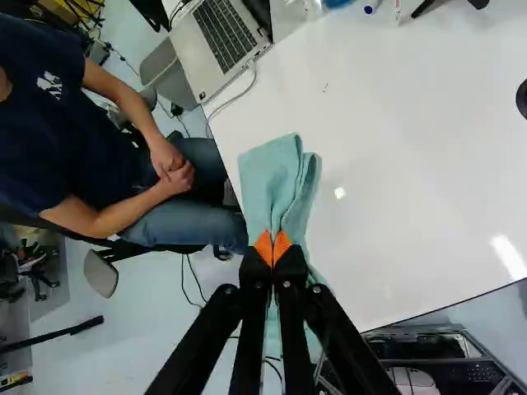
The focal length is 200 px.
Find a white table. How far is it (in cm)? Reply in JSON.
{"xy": [412, 157], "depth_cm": 30.8}
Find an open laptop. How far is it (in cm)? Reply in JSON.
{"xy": [216, 41], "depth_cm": 50.0}
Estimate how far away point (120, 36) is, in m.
2.348
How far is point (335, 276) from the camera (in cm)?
32.8
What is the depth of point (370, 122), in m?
0.341
